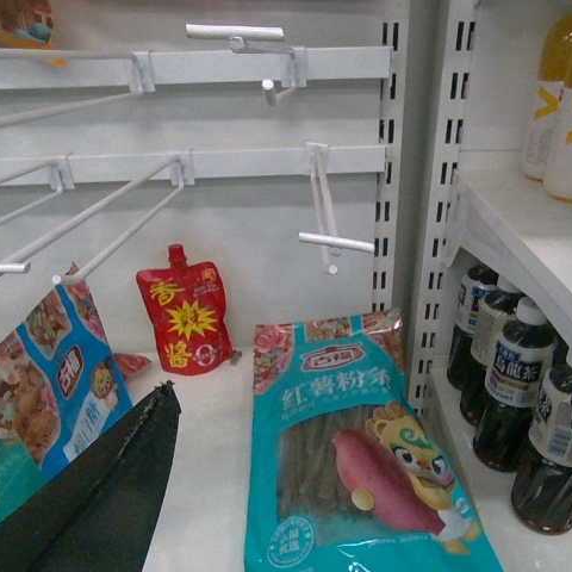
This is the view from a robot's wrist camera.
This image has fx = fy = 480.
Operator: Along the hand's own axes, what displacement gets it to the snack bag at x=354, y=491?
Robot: right 0.016 meters; down 0.283 meters; forward 0.191 meters
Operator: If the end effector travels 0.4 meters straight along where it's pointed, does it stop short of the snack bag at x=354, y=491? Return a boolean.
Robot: false
